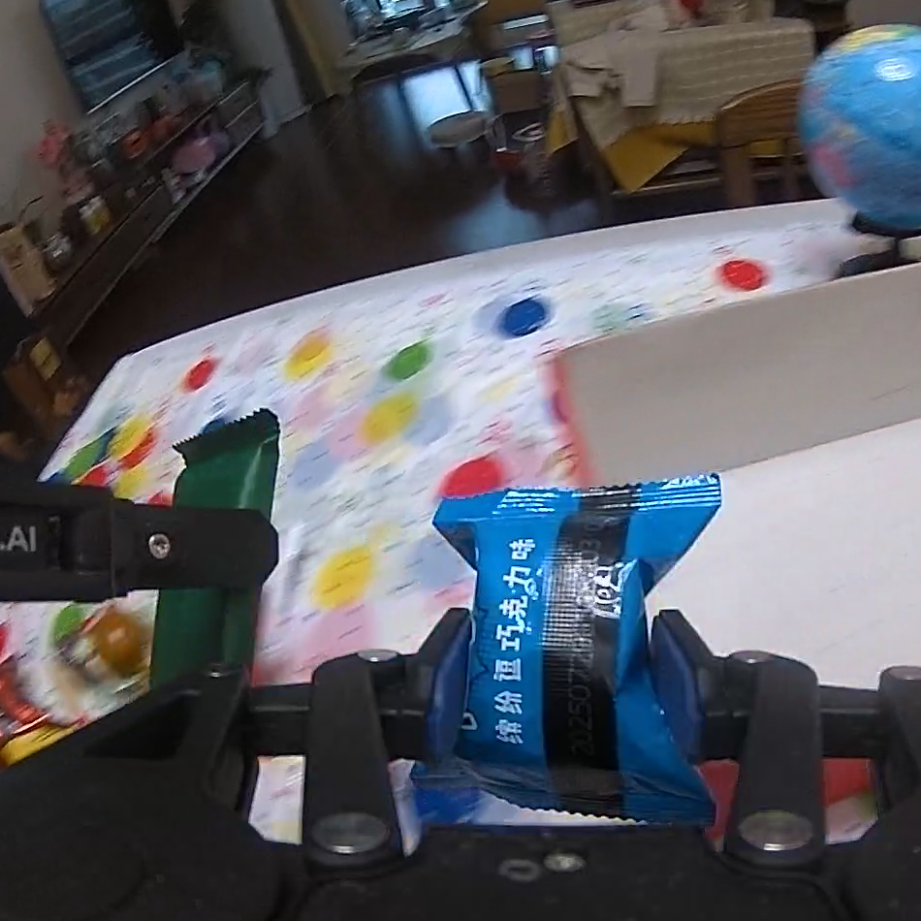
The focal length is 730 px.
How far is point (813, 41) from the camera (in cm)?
168.0
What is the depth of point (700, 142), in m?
1.918
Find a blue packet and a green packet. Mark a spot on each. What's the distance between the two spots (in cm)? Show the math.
Blue packet: pixel (562, 716), depth ≈ 12.3 cm
Green packet: pixel (229, 462), depth ≈ 17.0 cm
Difference across the image ≈ 9.6 cm
Depth difference = 17.0 - 12.3 = 4.7 cm
Total distance = sqrt(difference across the image^2 + depth difference^2) = sqrt(9.6^2 + 4.7^2) = 10.7 cm
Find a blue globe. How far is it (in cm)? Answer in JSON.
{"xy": [902, 121], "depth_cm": 35.0}
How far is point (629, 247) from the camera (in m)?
0.611
